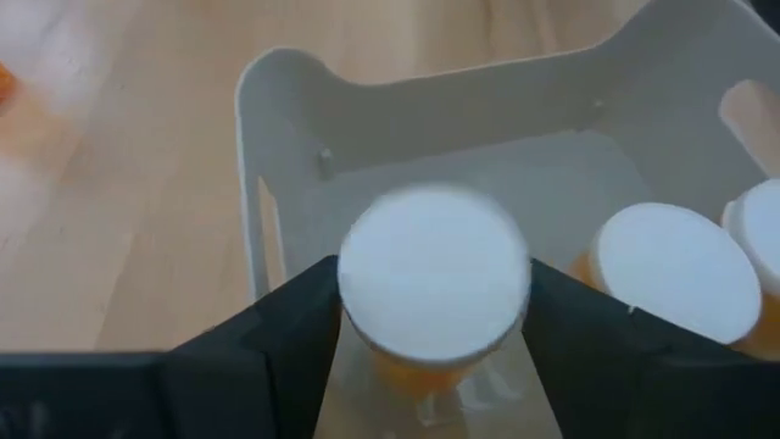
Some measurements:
Question: Measured side to side, is the white cap at (434, 267) larger than 3 centimetres?
Answer: yes

Question: So how far is the white cap at (434, 267) from the bottle at (751, 214)?
Answer: About 11.3 centimetres apart.

